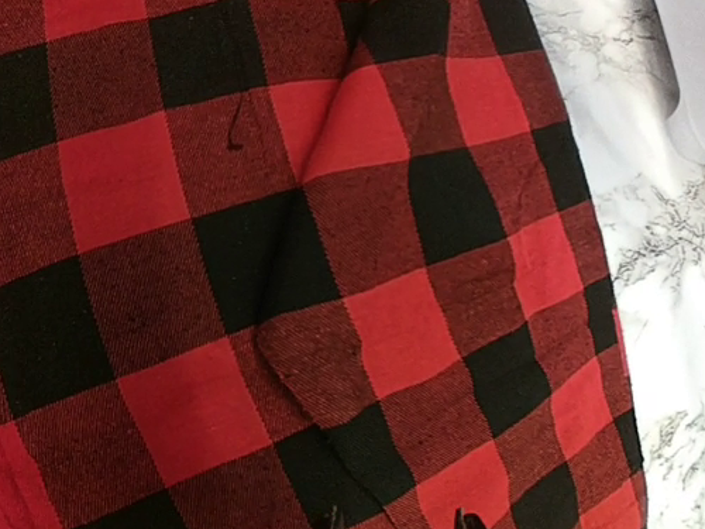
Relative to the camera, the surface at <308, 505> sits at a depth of 15 centimeters.
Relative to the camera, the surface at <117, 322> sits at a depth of 14 centimeters.
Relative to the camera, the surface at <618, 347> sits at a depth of 22 centimeters.
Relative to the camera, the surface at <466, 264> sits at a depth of 18 centimeters.
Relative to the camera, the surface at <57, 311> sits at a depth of 13 centimeters.
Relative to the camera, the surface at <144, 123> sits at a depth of 15 centimeters.
